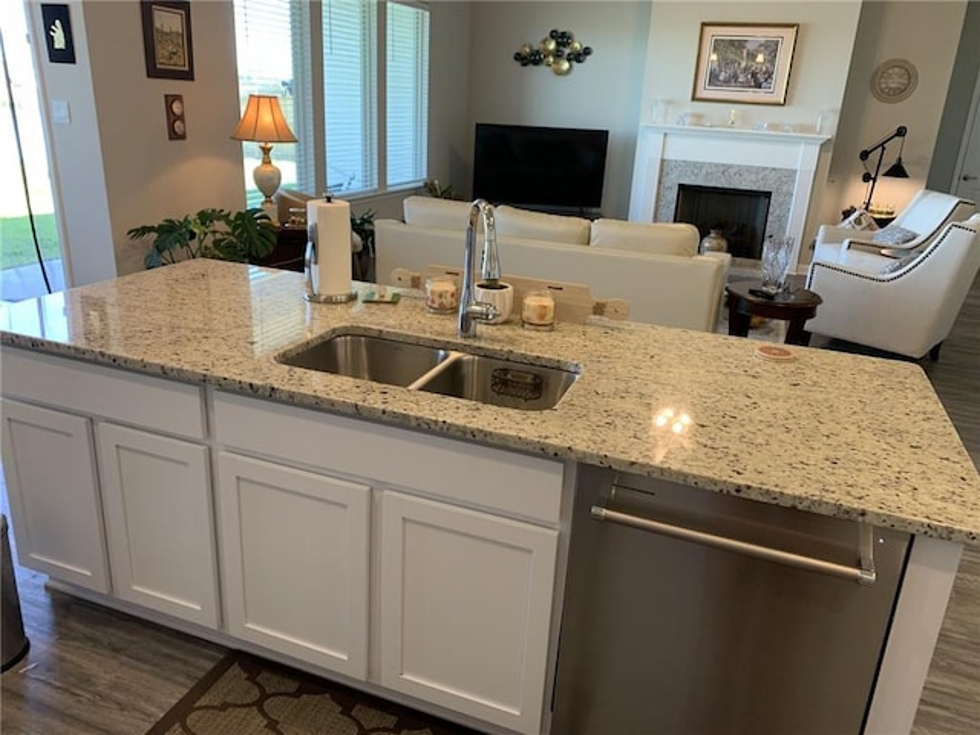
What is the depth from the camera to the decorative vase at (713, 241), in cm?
672.3
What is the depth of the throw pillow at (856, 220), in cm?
623.8
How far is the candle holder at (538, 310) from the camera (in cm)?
203.7
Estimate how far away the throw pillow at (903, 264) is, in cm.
455.7
